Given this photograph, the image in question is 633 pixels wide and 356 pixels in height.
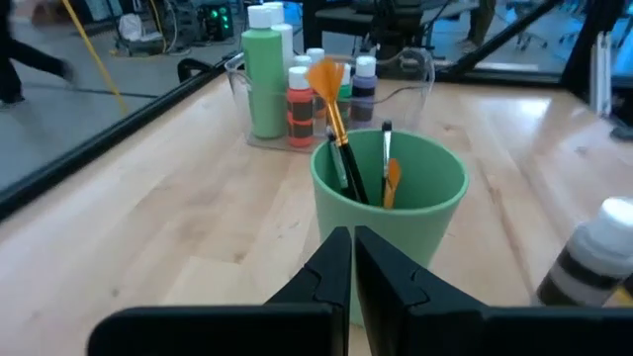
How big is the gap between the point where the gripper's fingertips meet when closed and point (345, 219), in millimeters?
53

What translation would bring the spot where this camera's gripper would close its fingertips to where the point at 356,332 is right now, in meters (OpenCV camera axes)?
(0.017, 0.090, 0.121)

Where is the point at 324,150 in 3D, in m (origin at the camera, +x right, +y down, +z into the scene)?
(0.003, -0.019, 0.198)

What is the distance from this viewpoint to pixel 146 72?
11.107 ft

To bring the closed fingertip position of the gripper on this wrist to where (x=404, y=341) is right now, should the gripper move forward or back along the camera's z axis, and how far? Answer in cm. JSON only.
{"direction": "back", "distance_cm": 5.0}

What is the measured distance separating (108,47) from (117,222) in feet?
16.337

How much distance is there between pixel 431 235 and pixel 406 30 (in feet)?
1.989

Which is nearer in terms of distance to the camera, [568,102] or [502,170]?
[502,170]

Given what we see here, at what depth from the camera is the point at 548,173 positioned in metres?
0.397

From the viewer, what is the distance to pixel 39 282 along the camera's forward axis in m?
0.264

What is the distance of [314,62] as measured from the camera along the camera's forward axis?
1.467 feet

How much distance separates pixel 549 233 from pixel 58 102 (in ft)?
11.500

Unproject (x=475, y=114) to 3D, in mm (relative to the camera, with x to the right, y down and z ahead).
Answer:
(264, -114, 540)

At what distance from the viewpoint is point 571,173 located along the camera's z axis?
39.7 cm

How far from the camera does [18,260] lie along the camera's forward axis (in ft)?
0.925

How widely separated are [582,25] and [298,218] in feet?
2.186

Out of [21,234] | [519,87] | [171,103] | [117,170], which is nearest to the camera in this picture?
[21,234]

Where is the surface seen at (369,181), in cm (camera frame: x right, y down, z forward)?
(3.5, 0.0, 22.5)

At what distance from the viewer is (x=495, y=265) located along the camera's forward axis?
28.0 cm

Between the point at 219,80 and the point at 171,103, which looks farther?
the point at 219,80

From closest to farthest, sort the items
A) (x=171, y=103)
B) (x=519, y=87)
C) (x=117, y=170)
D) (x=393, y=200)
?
(x=393, y=200) → (x=117, y=170) → (x=171, y=103) → (x=519, y=87)

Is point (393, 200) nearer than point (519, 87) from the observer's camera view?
Yes

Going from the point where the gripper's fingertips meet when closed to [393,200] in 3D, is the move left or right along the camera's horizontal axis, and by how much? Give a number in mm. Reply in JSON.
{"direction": "right", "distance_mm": 41}

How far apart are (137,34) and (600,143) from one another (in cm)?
485.7

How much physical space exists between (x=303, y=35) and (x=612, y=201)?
45.84 inches

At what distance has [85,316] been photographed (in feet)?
0.783

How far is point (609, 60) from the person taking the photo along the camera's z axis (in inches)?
22.21
